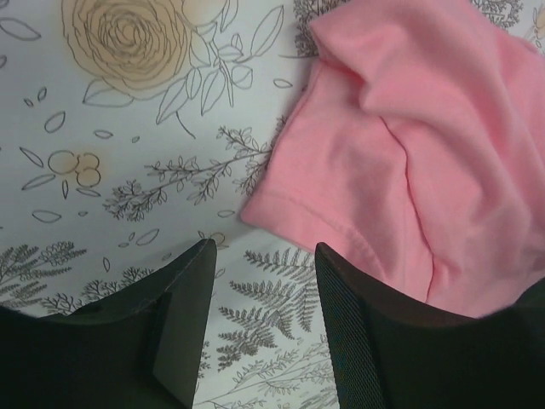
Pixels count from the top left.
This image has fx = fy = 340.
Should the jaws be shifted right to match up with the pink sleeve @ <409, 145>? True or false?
True
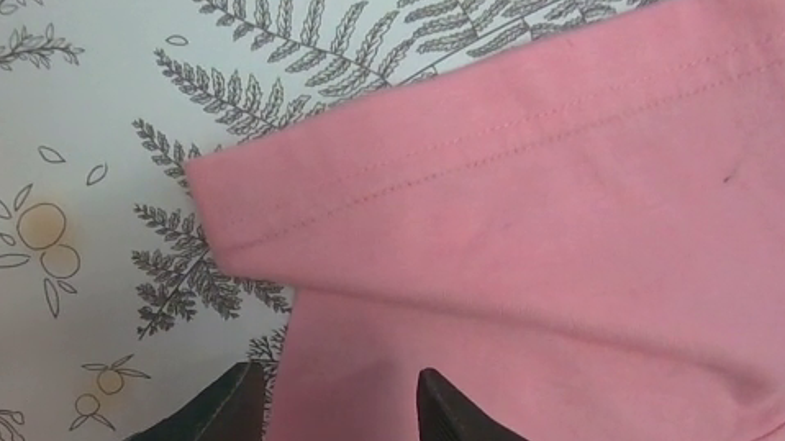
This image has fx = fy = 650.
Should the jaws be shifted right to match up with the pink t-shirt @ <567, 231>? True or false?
True
